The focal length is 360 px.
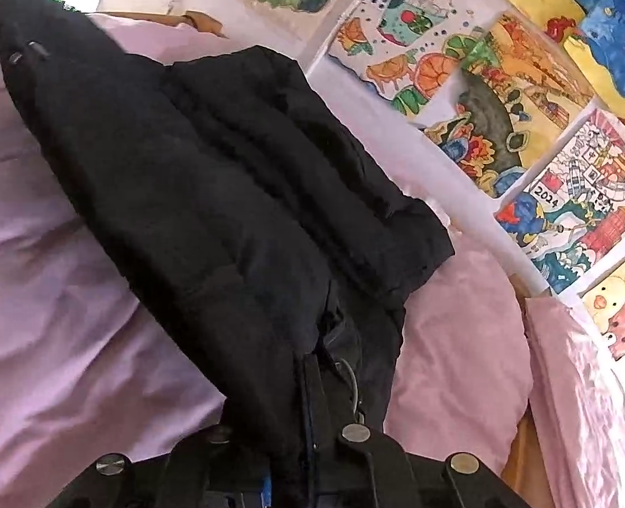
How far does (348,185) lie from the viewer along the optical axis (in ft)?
1.649

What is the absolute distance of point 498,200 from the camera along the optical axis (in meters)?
0.718

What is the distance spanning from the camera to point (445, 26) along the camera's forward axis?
615 mm

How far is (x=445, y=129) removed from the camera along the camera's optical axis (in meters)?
0.718

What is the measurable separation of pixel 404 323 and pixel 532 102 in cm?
56.2

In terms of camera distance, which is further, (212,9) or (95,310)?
(212,9)

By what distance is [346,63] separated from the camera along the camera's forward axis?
740 millimetres

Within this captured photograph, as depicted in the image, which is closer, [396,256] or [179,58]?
[396,256]

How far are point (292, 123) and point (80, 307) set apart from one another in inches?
14.93

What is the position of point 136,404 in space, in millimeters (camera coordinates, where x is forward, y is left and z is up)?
(190, 110, -95)

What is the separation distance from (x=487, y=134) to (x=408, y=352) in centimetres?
53.0

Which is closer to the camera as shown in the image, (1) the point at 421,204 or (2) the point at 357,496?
(2) the point at 357,496

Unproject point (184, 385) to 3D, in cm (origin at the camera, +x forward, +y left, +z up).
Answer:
(21.7, 8.6, -8.8)

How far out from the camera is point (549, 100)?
0.578 meters

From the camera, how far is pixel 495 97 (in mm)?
631

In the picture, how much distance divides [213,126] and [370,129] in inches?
18.27

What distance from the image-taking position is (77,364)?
18.3 centimetres

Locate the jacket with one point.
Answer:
[197,193]
